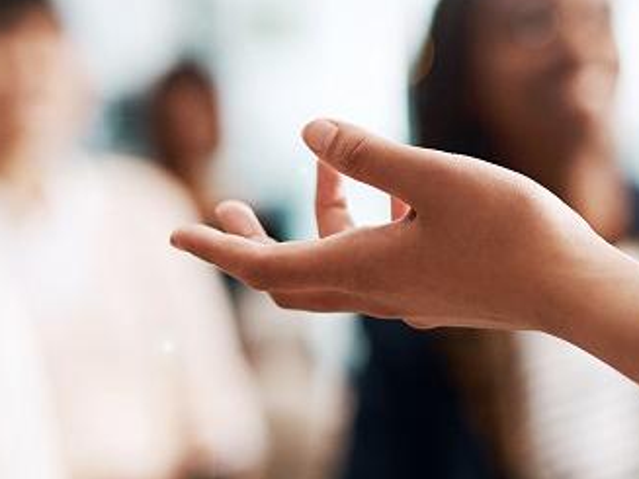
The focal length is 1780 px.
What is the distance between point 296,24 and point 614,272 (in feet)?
20.5

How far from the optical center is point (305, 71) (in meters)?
6.12

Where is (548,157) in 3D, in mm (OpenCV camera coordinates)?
(191, -69, 1490)

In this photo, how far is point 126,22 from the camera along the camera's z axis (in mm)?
6985

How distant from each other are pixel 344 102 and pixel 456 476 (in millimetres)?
371

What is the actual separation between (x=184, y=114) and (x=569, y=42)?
2852 millimetres

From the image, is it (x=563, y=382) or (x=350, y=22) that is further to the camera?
(x=350, y=22)

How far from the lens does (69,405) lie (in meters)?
2.33

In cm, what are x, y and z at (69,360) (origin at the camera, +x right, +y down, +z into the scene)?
(-34, 16, 240)

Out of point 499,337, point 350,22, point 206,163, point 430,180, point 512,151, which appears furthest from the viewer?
point 350,22

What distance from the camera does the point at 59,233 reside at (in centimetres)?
271

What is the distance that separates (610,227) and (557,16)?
0.21 metres

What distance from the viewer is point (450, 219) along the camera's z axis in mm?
664

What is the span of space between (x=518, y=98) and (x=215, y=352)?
4.88ft

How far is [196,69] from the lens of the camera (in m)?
4.55

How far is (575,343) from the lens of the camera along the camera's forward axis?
0.67 m

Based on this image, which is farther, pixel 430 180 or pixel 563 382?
pixel 563 382

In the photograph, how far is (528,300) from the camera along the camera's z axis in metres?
0.66

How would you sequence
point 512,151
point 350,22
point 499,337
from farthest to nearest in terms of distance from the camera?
point 350,22
point 499,337
point 512,151

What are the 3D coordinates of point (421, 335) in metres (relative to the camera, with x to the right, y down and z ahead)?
(0.10, 0.09, 1.74)

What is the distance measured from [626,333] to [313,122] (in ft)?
0.50

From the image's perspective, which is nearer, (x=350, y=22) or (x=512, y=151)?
(x=512, y=151)

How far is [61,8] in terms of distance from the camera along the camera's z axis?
2.95 metres
